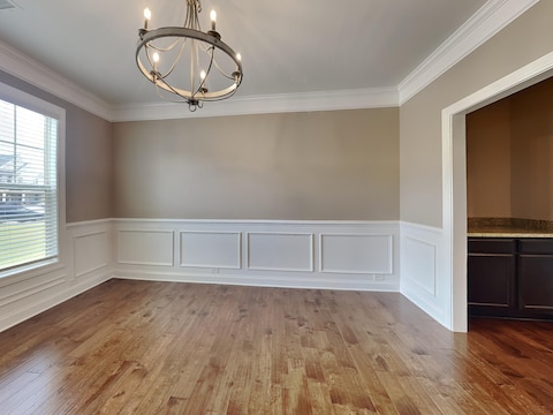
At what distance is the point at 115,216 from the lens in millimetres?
4201

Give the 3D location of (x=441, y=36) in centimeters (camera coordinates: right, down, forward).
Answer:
(151, -159, 265)

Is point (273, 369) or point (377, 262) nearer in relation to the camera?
point (273, 369)

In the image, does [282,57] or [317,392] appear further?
[282,57]

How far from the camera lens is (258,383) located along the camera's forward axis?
1.88 meters

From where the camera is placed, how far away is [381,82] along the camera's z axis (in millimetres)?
3654

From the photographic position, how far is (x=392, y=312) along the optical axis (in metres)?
3.20

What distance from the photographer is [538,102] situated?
11.0 feet

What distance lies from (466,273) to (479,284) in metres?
0.45

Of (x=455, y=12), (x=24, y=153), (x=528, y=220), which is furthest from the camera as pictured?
(x=528, y=220)

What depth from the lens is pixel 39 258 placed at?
2.91m

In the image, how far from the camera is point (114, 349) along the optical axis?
2.18 meters

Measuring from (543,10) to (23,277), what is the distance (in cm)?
498

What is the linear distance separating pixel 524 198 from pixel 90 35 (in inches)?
198

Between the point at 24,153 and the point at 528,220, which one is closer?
the point at 24,153

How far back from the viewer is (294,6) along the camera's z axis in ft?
6.88

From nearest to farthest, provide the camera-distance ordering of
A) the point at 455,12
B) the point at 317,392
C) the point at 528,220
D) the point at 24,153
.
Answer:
the point at 317,392 < the point at 455,12 < the point at 24,153 < the point at 528,220

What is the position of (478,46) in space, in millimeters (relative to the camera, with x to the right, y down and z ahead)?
(1706, -1376, 2479)

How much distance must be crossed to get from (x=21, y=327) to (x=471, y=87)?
4.88 meters

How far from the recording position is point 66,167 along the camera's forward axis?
3258mm

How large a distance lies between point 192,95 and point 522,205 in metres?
4.01

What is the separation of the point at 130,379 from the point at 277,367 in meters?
1.07

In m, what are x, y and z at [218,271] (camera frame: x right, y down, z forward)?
(-0.93, 0.99, 4.10)
